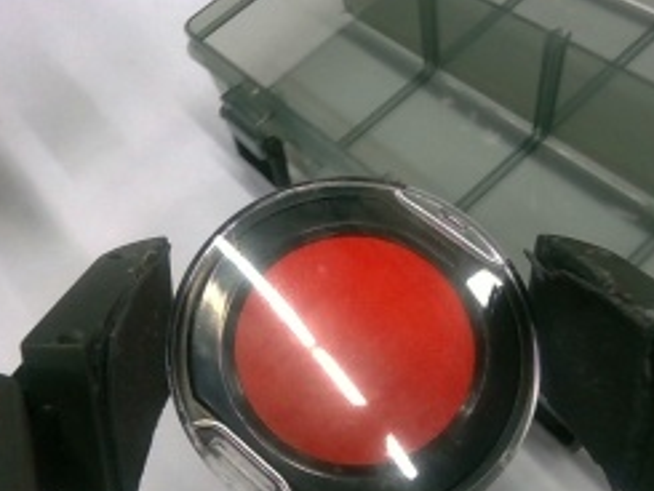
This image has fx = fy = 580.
Operator: Locate a round red-centred disc with one point.
Robot: <356, 353>
